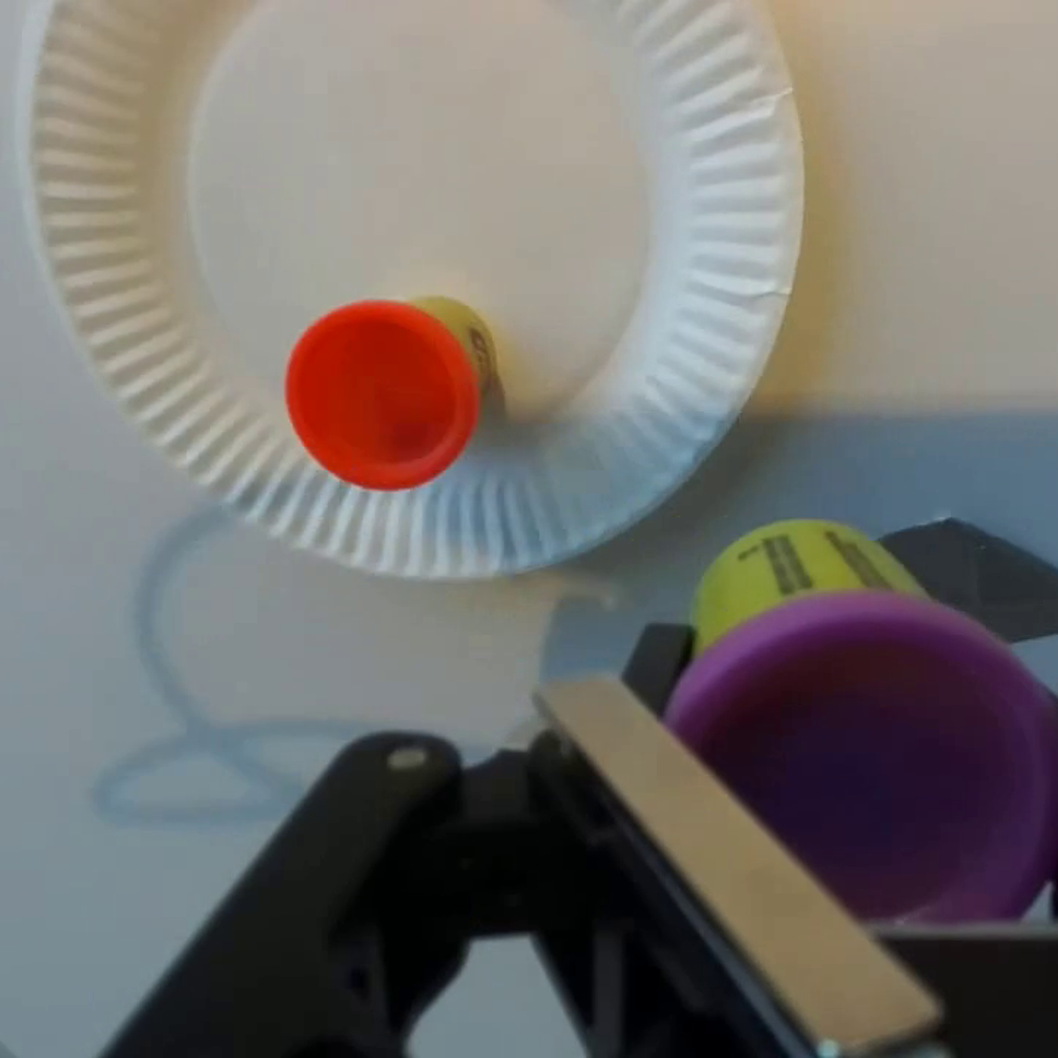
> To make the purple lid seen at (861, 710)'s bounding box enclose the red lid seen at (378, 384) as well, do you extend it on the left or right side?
Left
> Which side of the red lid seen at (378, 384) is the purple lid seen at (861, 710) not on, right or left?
Left
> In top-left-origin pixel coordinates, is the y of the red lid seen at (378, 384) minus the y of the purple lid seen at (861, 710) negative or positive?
Negative
